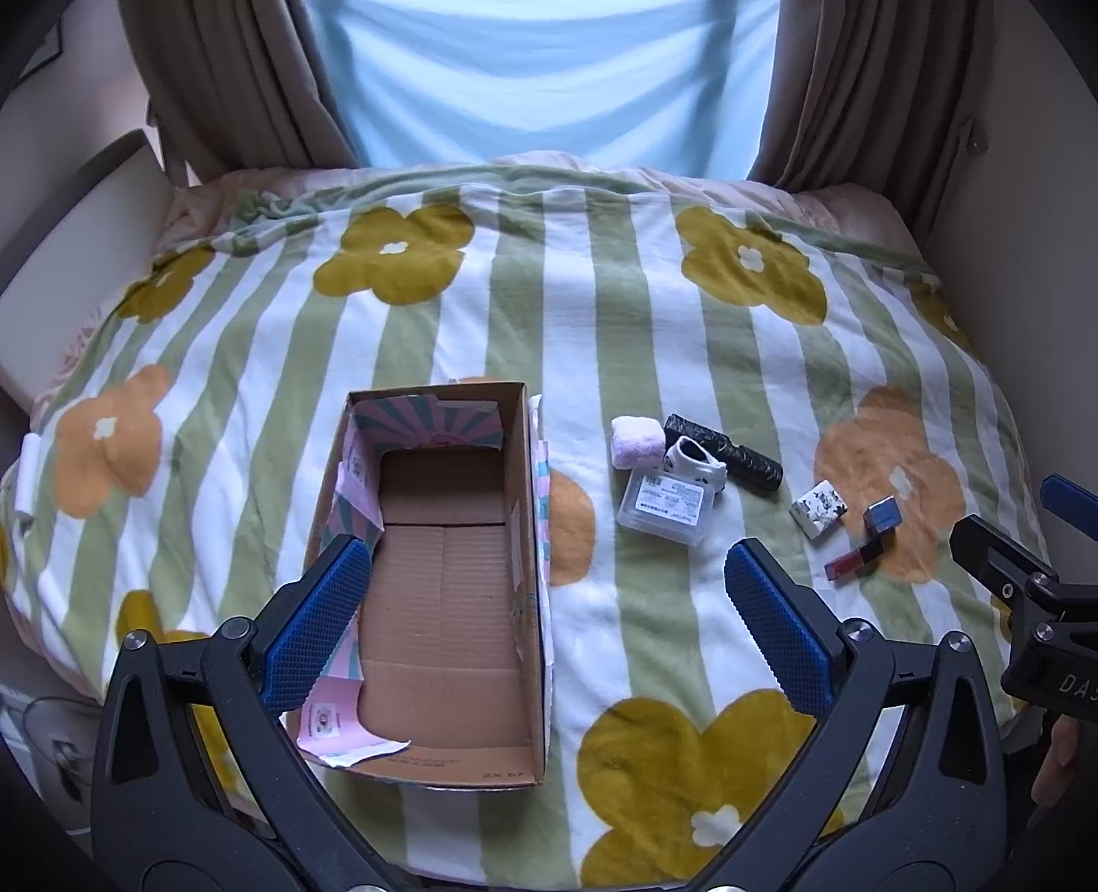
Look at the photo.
Input: If the gripper is at the image centre, which way, right or left, must it move in the image to get away from the black roll?
A) left B) right
Output: A
Input: Which side of the pink puff, right or left in the camera view, faces away from the red lipstick?
A) left B) right
Output: A
